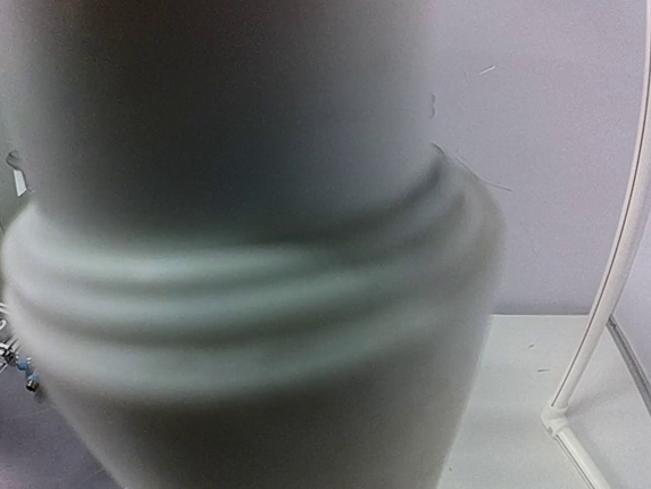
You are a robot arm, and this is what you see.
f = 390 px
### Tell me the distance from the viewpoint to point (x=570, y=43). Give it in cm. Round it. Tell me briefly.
Point (x=570, y=43) appears at a camera distance of 50 cm.

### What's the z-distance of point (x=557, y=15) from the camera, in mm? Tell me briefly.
The distance between the lens and point (x=557, y=15) is 481 mm.

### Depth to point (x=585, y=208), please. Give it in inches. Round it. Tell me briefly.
Seen from the camera, point (x=585, y=208) lies at a depth of 25 in.

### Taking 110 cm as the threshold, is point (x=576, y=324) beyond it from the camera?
No

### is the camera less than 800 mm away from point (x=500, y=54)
Yes

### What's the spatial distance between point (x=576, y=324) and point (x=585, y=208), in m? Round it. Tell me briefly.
Between point (x=576, y=324) and point (x=585, y=208), the distance is 0.24 m.

